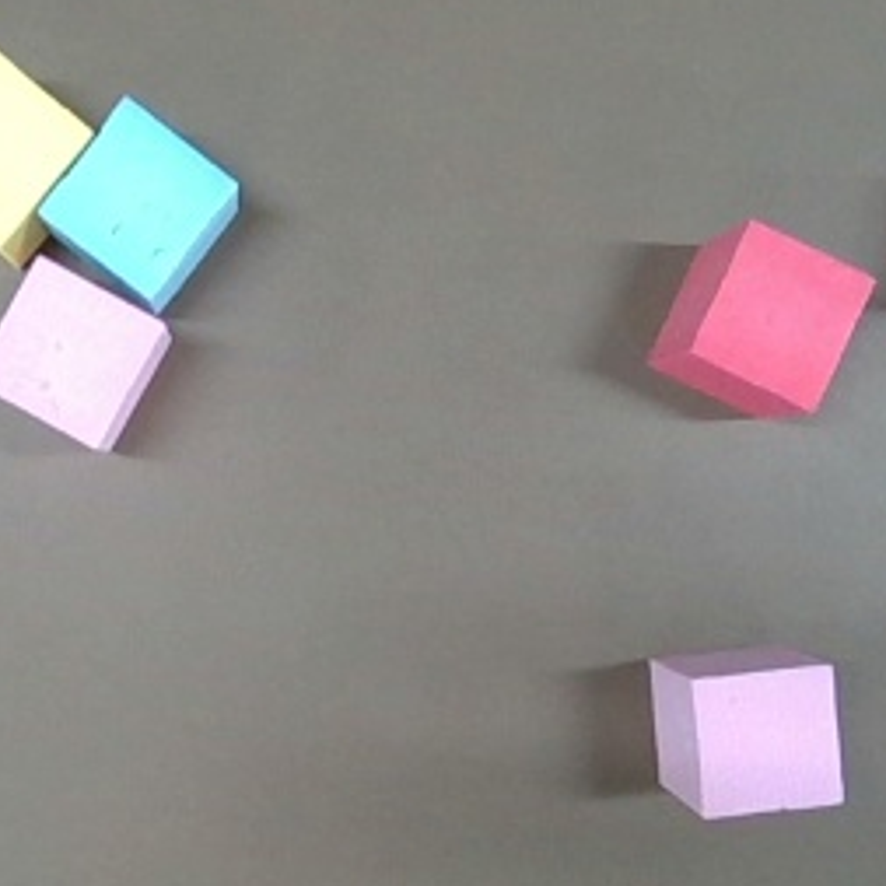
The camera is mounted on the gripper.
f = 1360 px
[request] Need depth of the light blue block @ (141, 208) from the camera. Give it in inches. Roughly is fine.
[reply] 22
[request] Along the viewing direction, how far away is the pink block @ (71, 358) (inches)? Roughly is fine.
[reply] 22
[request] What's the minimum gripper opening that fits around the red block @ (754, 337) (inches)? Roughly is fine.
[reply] 3
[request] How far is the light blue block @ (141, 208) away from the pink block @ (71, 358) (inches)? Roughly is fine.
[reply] 3
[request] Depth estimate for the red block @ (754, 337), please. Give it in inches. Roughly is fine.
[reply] 22
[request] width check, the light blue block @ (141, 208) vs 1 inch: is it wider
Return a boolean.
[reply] True
